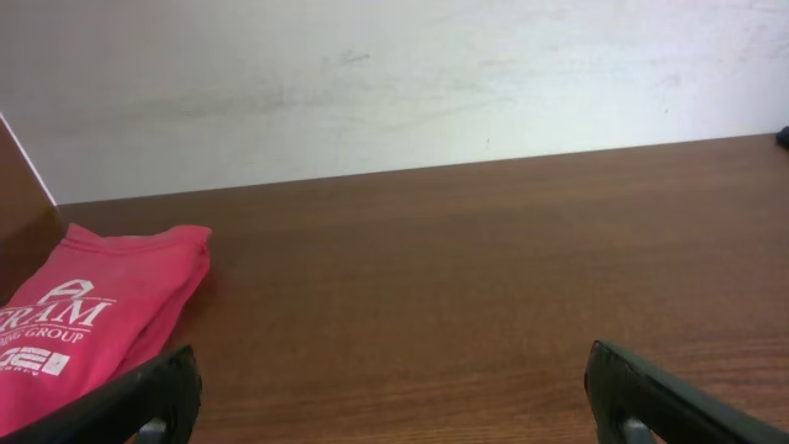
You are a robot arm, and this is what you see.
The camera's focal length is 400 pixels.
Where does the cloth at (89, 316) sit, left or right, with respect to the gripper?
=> left
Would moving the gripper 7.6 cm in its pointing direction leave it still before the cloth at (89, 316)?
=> yes
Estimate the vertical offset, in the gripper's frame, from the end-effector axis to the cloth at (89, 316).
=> down: 12.9 cm
